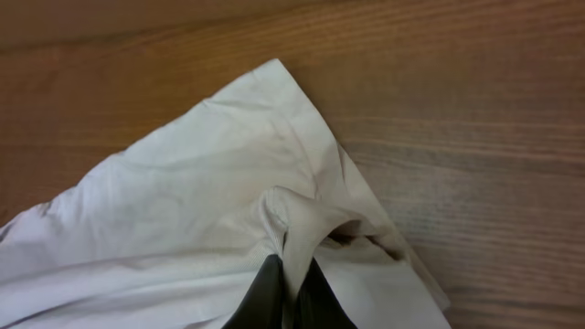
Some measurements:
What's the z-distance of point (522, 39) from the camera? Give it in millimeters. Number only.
231
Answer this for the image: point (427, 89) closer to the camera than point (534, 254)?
No
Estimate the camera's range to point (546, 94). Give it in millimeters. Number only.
215
